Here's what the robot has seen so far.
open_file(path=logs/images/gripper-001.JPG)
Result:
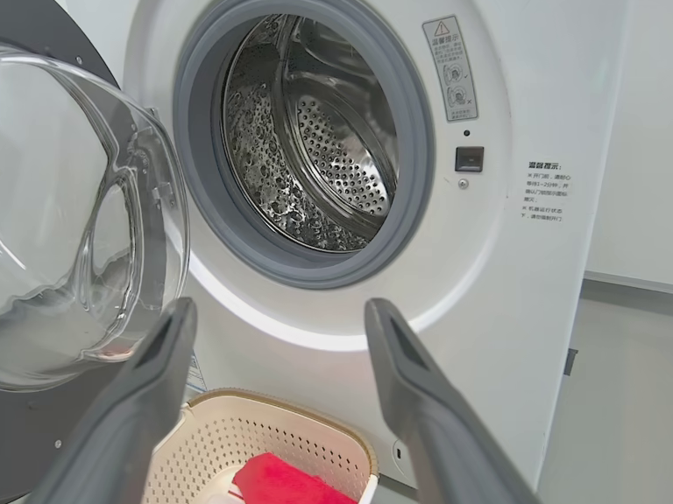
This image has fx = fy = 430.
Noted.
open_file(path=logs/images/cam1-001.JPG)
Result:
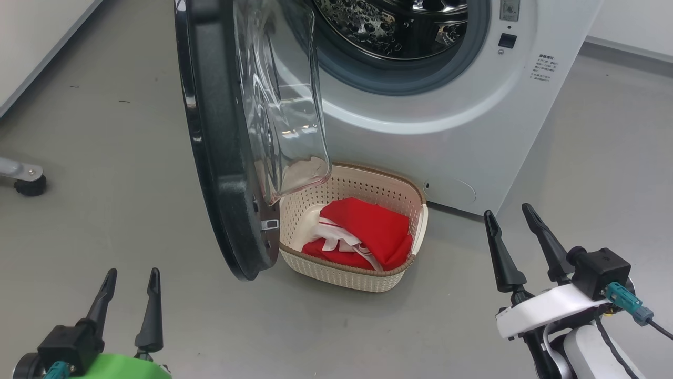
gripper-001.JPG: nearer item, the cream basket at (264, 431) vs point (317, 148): Point (317, 148).
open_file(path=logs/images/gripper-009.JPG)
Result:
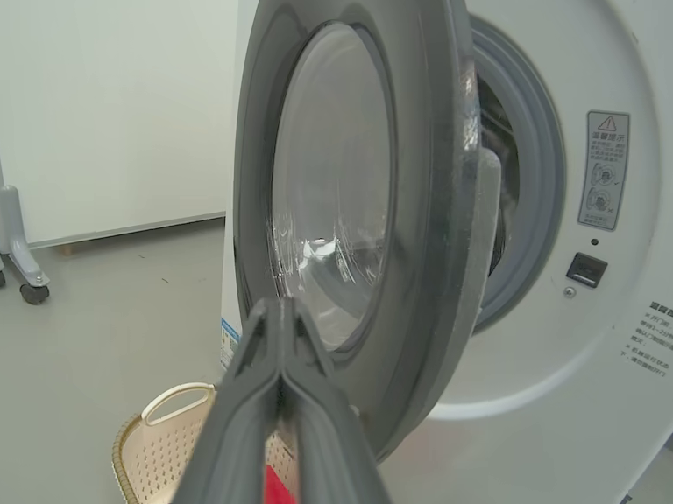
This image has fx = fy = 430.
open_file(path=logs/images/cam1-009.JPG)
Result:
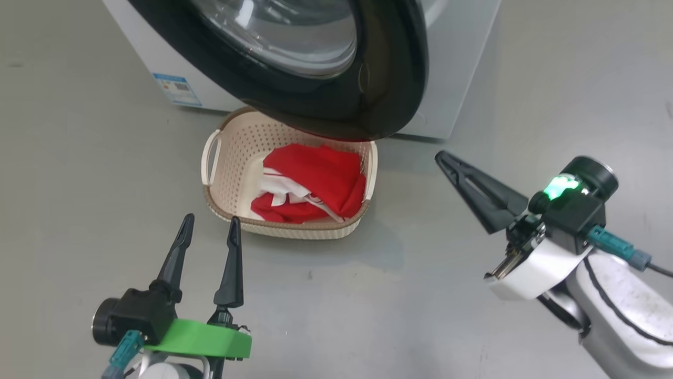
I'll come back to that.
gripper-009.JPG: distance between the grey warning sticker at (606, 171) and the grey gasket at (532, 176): 43 millimetres.
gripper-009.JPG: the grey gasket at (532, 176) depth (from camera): 316 millimetres.
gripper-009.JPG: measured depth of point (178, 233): 1410 millimetres.
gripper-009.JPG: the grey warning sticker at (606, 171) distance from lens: 284 millimetres.
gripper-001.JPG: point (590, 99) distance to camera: 299 millimetres.
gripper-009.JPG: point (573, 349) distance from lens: 303 millimetres.
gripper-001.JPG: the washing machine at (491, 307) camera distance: 374 millimetres.
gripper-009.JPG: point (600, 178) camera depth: 287 millimetres.
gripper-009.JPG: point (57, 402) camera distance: 619 millimetres.
